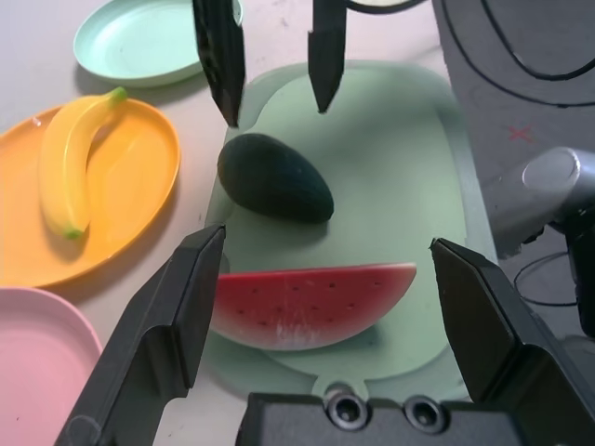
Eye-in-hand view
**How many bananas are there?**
There is one banana.

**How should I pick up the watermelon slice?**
Grip it gently across its narrow thickness, keeping the jaws clear of the tray.

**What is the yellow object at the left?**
A toy banana.

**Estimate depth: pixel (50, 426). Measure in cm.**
20.7 cm

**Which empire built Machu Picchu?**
The Inca Empire.

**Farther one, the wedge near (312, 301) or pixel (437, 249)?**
The wedge near (312, 301)

